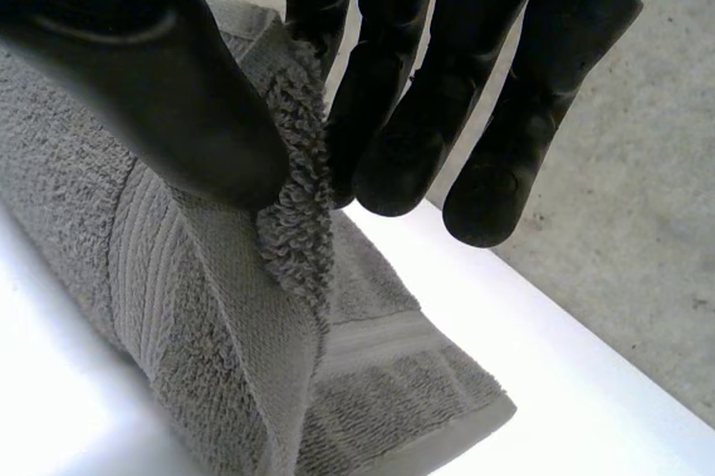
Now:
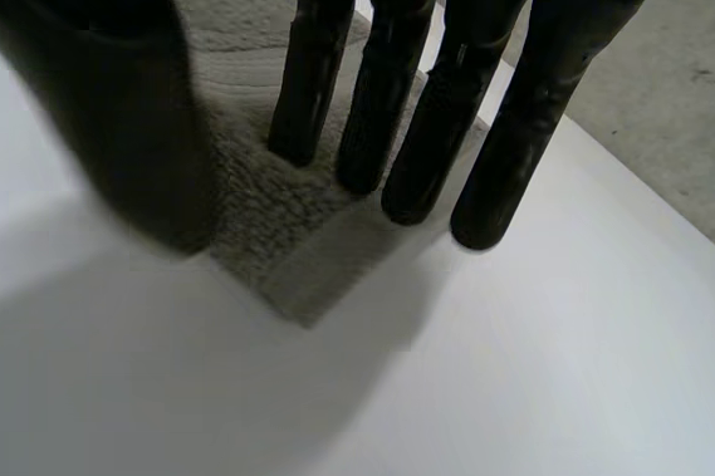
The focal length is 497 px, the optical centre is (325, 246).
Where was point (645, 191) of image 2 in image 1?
[670, 404]
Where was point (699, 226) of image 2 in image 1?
out of view
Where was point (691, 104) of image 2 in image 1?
[697, 327]
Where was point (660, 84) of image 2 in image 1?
[666, 309]
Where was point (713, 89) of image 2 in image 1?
[713, 316]
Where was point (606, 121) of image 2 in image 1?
[624, 336]
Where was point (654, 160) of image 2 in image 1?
[673, 373]
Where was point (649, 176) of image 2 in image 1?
[671, 387]
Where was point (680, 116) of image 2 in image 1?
[689, 336]
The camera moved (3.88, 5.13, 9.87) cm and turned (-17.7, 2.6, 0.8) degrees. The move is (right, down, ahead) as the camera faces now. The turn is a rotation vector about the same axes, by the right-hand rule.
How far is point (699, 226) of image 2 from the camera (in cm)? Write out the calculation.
In image 1: out of view, so can't triangulate
Estimated depth ≈ 52.6 cm
